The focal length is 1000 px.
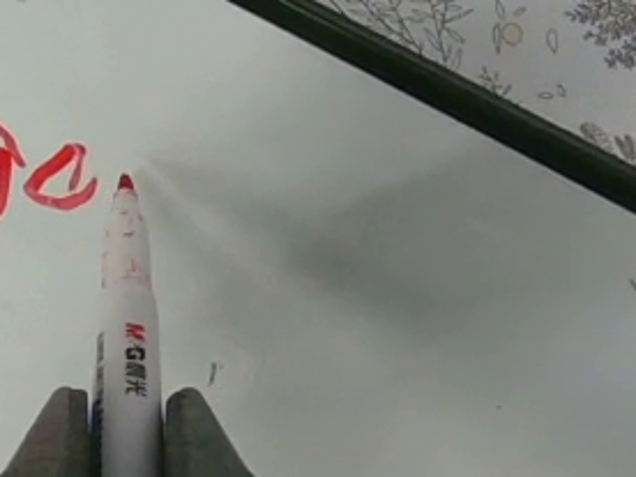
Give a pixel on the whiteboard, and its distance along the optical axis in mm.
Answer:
[462, 323], 199 mm

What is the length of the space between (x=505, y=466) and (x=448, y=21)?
0.19 m

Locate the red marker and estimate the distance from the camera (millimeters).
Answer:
(125,312), 148 millimeters

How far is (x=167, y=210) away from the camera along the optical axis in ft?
0.66

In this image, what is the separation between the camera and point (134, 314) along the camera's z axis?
0.484 ft

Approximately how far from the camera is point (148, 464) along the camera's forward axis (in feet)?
0.35

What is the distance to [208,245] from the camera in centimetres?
20.4

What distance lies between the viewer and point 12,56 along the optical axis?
190 mm

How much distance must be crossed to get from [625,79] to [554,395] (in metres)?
0.20

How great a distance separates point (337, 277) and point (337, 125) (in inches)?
1.29

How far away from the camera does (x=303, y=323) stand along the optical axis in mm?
209

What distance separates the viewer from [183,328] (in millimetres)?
218

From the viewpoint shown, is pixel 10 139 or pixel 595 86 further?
pixel 595 86

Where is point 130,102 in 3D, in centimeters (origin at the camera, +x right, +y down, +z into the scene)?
(-3.6, -2.6, 19.0)

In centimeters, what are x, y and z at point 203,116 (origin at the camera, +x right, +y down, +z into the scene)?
(-2.2, -2.3, 18.8)

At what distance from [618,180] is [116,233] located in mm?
83

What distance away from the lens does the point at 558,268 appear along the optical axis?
0.19 meters

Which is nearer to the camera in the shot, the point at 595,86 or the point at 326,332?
the point at 326,332

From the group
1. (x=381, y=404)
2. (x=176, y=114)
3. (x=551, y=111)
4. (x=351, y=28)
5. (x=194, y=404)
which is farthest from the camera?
(x=551, y=111)
